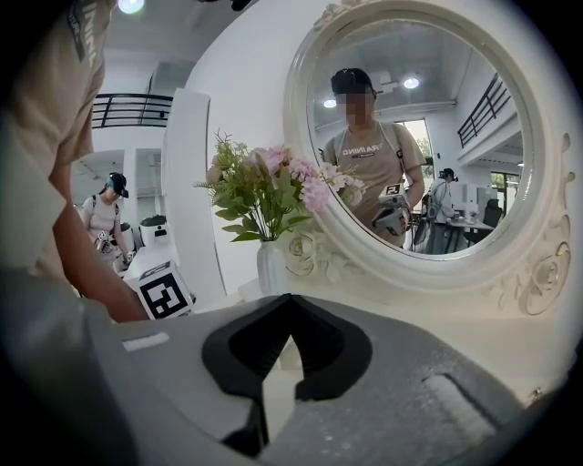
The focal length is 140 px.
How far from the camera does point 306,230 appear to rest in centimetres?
28.9

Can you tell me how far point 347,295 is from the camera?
0.843ft

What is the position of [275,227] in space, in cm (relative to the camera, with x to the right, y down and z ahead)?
(-3.1, -0.1, 25.5)

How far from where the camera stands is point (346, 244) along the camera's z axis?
0.758ft

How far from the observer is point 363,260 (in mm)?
216

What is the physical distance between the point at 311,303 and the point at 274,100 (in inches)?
19.66

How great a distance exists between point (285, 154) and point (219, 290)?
101.2 cm

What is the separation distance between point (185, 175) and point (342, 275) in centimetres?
91.6

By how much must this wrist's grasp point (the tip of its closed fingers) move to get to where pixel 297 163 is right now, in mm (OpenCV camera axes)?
(14, -140, 68)

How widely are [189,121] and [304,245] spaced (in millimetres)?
1013

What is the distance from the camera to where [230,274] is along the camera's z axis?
2.530 feet

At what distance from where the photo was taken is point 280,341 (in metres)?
0.09

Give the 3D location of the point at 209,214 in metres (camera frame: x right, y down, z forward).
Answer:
(-0.522, -0.090, 0.799)

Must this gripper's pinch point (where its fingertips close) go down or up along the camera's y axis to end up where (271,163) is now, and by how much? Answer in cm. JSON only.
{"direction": "up", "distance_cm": 14.5}

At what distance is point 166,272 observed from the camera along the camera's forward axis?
0.472ft

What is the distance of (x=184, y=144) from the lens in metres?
0.62

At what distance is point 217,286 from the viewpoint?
856 mm

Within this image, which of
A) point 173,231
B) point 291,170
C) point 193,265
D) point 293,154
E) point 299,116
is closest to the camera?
point 291,170

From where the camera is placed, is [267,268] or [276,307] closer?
[276,307]

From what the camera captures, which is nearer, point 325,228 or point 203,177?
point 325,228

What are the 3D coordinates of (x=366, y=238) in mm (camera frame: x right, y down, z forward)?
(124, 16, 214)

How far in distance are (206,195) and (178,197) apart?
0.17 metres

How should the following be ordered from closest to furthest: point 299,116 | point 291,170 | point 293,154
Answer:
point 291,170 → point 293,154 → point 299,116

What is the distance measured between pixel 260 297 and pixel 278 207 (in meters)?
0.20

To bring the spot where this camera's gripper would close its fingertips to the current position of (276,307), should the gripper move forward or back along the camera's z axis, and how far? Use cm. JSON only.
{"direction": "back", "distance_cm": 2.2}

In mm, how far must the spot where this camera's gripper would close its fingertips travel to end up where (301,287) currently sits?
223

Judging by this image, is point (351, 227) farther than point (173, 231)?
No
